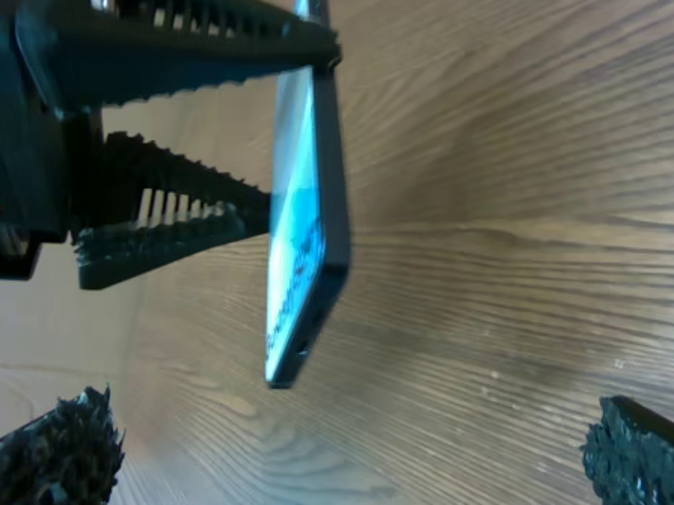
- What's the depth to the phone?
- Approximately 0.116m.
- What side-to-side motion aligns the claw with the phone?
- 0.013m left.
